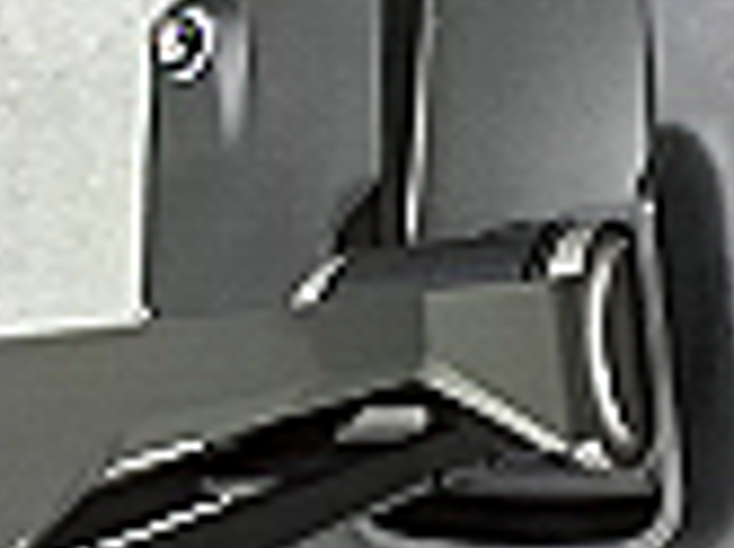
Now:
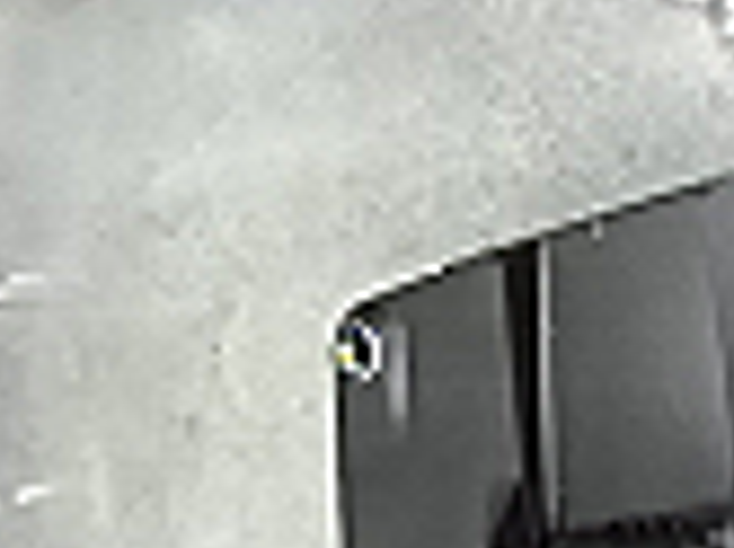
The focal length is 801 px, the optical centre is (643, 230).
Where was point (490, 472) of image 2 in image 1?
[342, 173]
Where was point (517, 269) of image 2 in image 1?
out of view
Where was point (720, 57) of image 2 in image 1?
out of view
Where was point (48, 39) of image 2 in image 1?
out of view
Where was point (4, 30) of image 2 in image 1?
out of view
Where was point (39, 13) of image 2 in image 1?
out of view
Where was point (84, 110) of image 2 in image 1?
out of view
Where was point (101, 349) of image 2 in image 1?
out of view
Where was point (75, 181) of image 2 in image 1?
out of view
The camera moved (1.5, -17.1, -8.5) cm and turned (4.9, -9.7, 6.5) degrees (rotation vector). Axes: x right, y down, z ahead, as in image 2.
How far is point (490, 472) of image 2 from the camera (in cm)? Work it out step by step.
In image 1: (342, 173)
Lens distortion: small
Without the rotation = (342, 173) rotated by (-4.9, 9.7, -6.5) degrees = (488, 268)
Disparity in y = 268 - 472 = -204 px
Pixels from centre = 268 - 230 = 38 px
Depth = (focal length * move down - pixels from centre * move ahead) / disparity = (801 * (-17.1) - 38 * (-8.5)) / (-204) = (-13697.1 - (-323)) / (-204) = -13374.1 / (-204) = 65.6 cm
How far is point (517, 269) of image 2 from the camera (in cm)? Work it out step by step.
In image 1: out of view, so can't triangulate
Depth ≈ 69.7 cm
